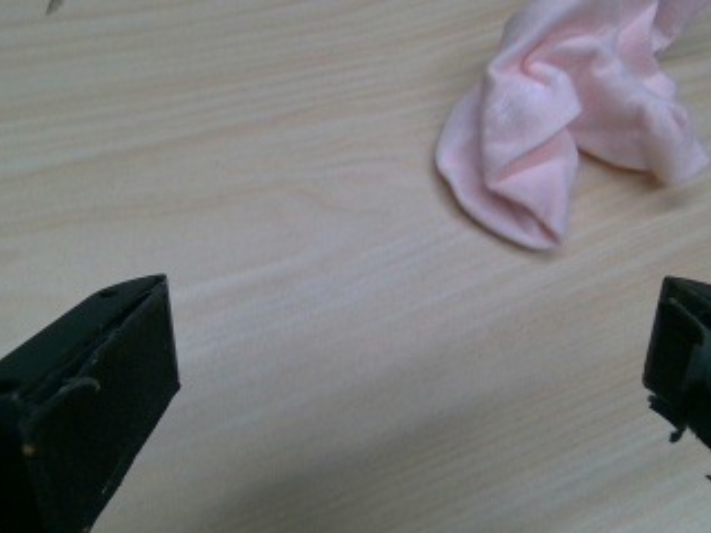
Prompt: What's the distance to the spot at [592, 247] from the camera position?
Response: 0.163m.

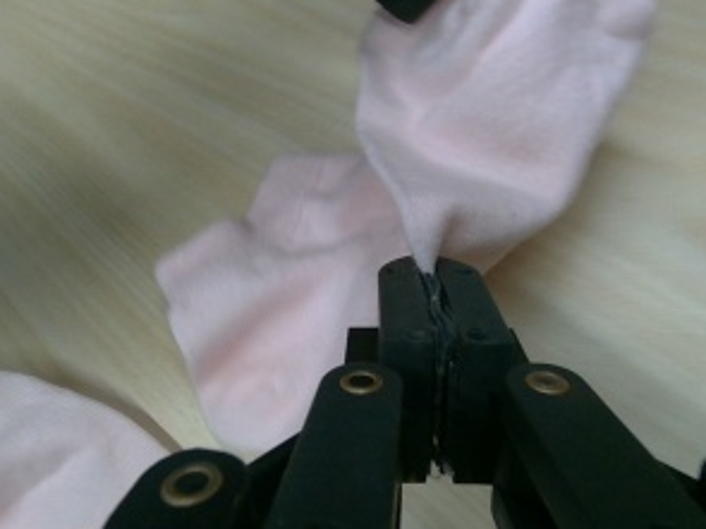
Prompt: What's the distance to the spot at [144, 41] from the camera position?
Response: 0.217m.

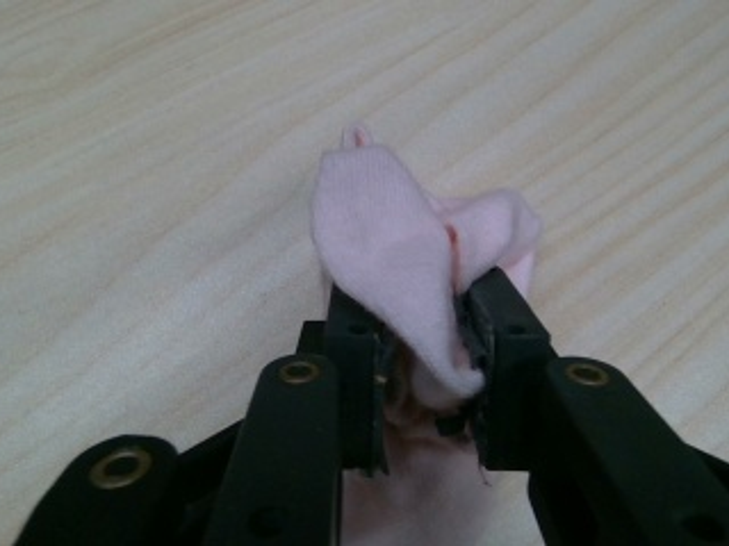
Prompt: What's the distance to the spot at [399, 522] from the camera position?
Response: 0.102m.

